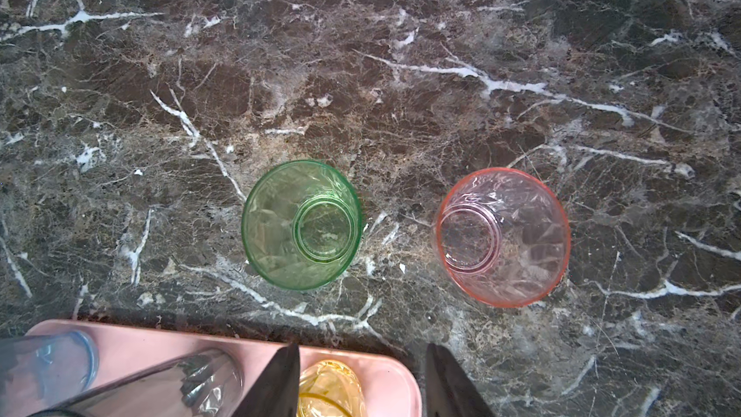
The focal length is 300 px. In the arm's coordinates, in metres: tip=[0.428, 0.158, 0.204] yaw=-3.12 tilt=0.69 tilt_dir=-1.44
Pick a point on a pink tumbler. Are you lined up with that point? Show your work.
Pink tumbler: pixel (484, 243)
Where the gripper would land if lowered straight down: (374, 297)
Error right in the image ≈ 0.102 m
Error up in the image ≈ 0.046 m
Image right, in the arm's axes = (cos(yaw), sin(yaw)) = (cos(-3.12), sin(-3.12)) = (-1.000, -0.022)
Image up, in the arm's axes = (-sin(yaw), cos(yaw)) = (0.022, -1.000)
Move = error right × image right + error up × image up = 0.102 × (-1.000, -0.022) + 0.046 × (0.022, -1.000) = (-0.101, -0.048) m
New position = tip + move = (0.428, 0.158) + (-0.101, -0.048) = (0.327, 0.110) m
Length of the move = √((-0.101)² + (-0.048)²) = 0.112 m
Lined up (within 0.02 m)? 0.112 ≥ 0.02, so no
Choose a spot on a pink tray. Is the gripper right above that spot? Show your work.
Pink tray: pixel (131, 348)
Where the gripper would land if lowered straight down: (374, 297)
Error right in the image ≈ -0.233 m
Error up in the image ≈ -0.044 m
Image right, in the arm's axes = (cos(yaw), sin(yaw)) = (cos(-3.12), sin(-3.12)) = (-1.000, -0.022)
Image up, in the arm's axes = (-sin(yaw), cos(yaw)) = (0.022, -1.000)
Move = error right × image right + error up × image up = -0.233 × (-1.000, -0.022) + (-0.044) × (0.022, -1.000) = (0.232, 0.049) m
New position = tip + move = (0.428, 0.158) + (0.232, 0.049) = (0.660, 0.207) m
Length of the move = √(0.232² + 0.049²) = 0.237 m
Lined up (within 0.02 m)? 0.237 ≥ 0.02, so no
